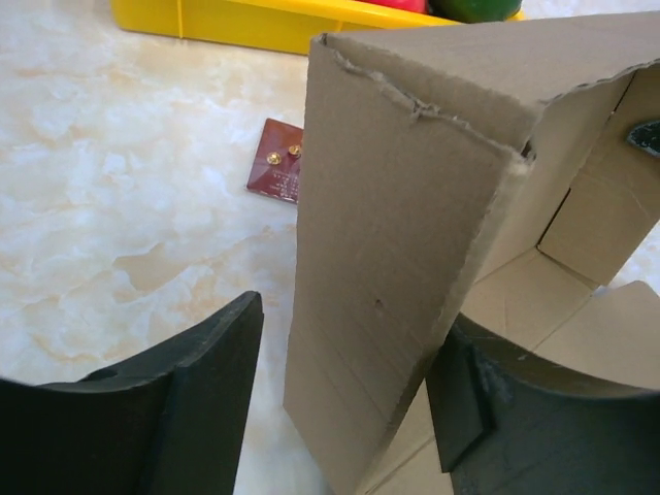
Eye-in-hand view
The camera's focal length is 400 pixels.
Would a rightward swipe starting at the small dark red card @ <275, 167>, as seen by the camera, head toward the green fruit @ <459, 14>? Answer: Yes
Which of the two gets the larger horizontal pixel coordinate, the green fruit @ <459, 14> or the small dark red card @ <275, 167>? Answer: The green fruit
